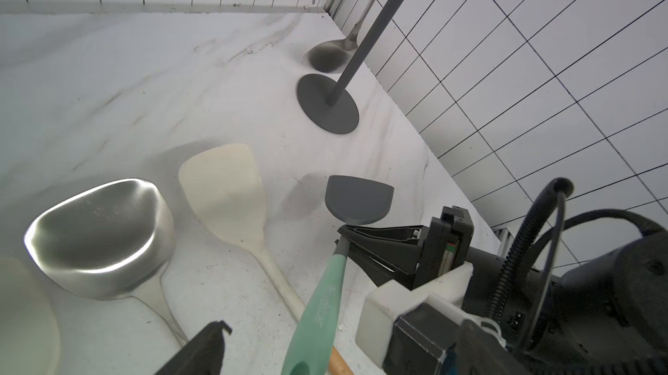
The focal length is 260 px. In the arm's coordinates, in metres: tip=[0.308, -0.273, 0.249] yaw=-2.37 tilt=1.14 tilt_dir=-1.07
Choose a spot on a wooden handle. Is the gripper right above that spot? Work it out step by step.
Wooden handle: at (344, 372)
Where the gripper would land: (288, 341)
Gap right in the image ~ 0.144 m
Gap up in the image ~ -0.011 m
Image right, in the arm's axes = (cos(yaw), sin(yaw)) = (cos(-2.37), sin(-2.37)) = (-0.717, -0.697)
Image up, in the arm's axes = (-sin(yaw), cos(yaw)) = (0.697, -0.717)
Move = gap right * image right + gap up * image up = 0.144 * (-0.717, -0.697) + (-0.011) * (0.697, -0.717) = (-0.111, -0.092) m
New position = tip + move = (0.308, -0.273) + (-0.111, -0.092) = (0.197, -0.365) m
Distance to move = sqrt((-0.111)**2 + (-0.092)**2) = 0.144 m
Lined up (within 0.02 m)? 0.144 >= 0.02, so no
